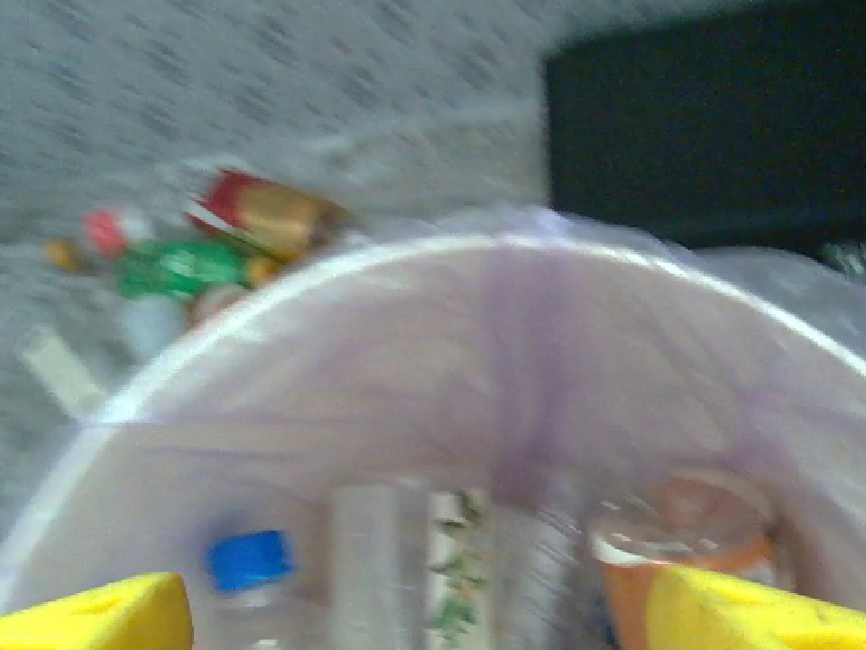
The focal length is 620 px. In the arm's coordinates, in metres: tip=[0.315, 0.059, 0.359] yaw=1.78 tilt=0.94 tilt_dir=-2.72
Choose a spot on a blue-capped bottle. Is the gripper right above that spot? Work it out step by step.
Blue-capped bottle: pixel (251, 563)
Spot straight below the gripper: (548, 646)
Offset right in the picture ≈ -0.096 m
Offset up in the picture ≈ 0.028 m
Picture right, in the arm's axes = (cos(yaw), sin(yaw)) = (cos(1.78), sin(1.78)) = (-0.208, 0.978)
Picture up, in the arm's axes = (-sin(yaw), cos(yaw)) = (-0.978, -0.208)
Move = offset right × picture right + offset up × picture up = -0.096 × (-0.208, 0.978) + 0.028 × (-0.978, -0.208) = (-0.007, -0.100) m
Goal = tip + move = (0.315, 0.059) + (-0.007, -0.100) = (0.308, -0.041) m
Distance to move = √((-0.007)² + (-0.100)²) = 0.100 m
Lined up (within 0.02 m)? 0.100 ≥ 0.02, so no
